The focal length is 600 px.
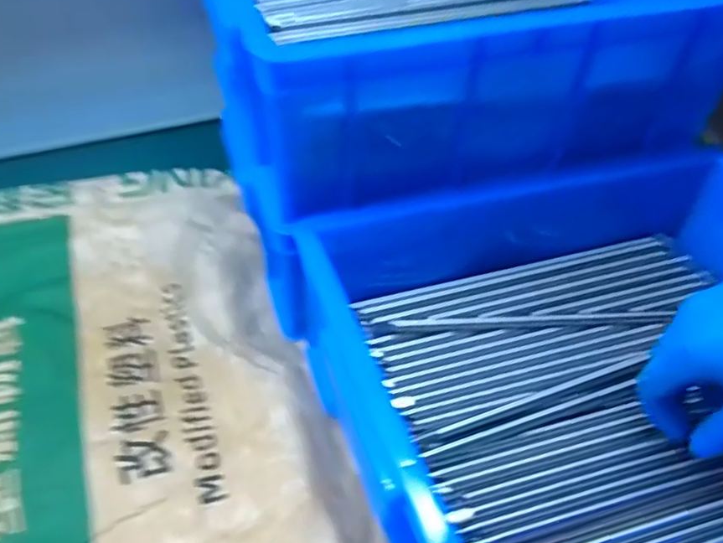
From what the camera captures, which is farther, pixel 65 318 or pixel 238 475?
pixel 65 318

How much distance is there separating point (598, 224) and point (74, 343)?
416mm

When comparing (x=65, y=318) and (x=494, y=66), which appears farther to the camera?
(x=65, y=318)

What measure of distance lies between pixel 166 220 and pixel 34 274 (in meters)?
0.122

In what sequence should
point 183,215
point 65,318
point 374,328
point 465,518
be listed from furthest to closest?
1. point 183,215
2. point 65,318
3. point 374,328
4. point 465,518

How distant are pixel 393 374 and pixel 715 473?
178mm

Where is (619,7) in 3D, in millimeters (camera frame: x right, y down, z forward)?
(155, -160, 373)

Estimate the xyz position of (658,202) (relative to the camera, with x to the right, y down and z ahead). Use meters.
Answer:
(0.229, -0.054, 0.481)

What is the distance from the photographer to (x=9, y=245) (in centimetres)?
52.0

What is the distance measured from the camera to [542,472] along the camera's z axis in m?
0.345

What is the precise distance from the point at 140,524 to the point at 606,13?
416 millimetres

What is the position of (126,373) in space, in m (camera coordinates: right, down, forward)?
(-0.174, 0.075, 0.436)

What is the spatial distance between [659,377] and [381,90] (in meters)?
0.222

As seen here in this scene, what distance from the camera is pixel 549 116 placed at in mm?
410

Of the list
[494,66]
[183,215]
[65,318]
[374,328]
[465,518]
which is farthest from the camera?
[183,215]

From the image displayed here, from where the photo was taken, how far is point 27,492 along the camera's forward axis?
36.9 cm

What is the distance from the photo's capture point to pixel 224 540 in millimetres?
344

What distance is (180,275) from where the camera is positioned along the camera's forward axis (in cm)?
51.5

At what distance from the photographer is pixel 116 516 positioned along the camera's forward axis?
358 mm

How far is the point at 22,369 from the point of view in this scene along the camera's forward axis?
428 millimetres

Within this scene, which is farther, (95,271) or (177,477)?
(95,271)

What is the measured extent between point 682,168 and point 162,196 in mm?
454

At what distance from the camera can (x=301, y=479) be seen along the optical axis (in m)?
0.364
